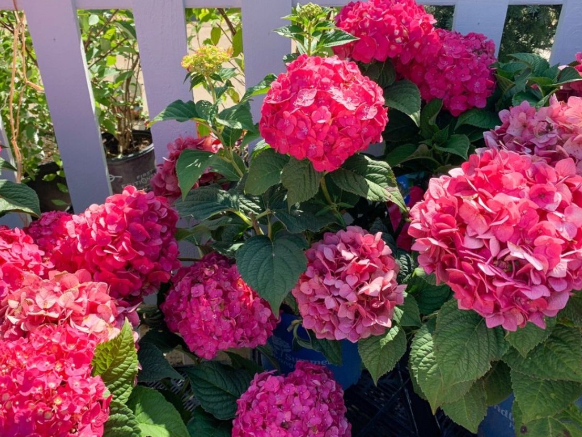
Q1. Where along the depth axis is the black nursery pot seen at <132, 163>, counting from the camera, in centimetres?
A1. Maybe 176.1 centimetres.

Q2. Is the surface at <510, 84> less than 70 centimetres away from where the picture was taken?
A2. no

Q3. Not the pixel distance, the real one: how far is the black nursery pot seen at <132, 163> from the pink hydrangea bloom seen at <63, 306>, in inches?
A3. About 32.0 inches apart.

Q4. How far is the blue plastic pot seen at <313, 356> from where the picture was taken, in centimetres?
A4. Estimated at 116.6 centimetres.

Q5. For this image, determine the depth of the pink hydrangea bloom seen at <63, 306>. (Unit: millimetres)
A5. About 971 millimetres from the camera.

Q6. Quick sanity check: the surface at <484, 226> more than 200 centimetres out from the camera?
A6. no

